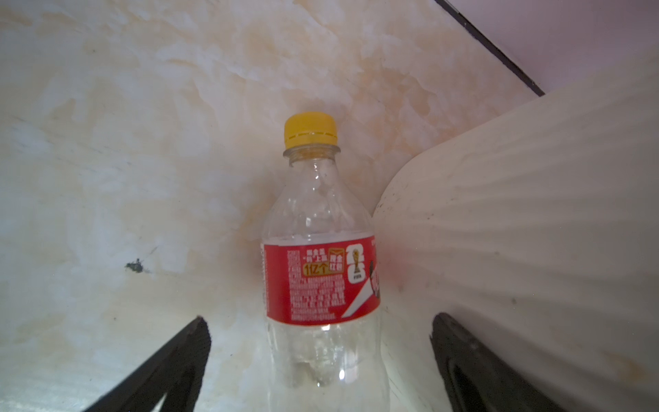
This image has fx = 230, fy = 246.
Checking the spot at (331, 16) against the spot at (238, 62), the farther from the camera turns out to be the spot at (331, 16).
The spot at (331, 16) and the spot at (119, 51) sit about 144 mm from each other.
The spot at (422, 54) and the spot at (58, 64) sit about 256 mm from each other.
The spot at (119, 51) has a depth from the camera of 130 mm.
For the spot at (338, 285) versus the spot at (221, 103), closer to the camera is the spot at (338, 285).
Of the two, the spot at (422, 54) and the spot at (58, 64), the farther is the spot at (422, 54).
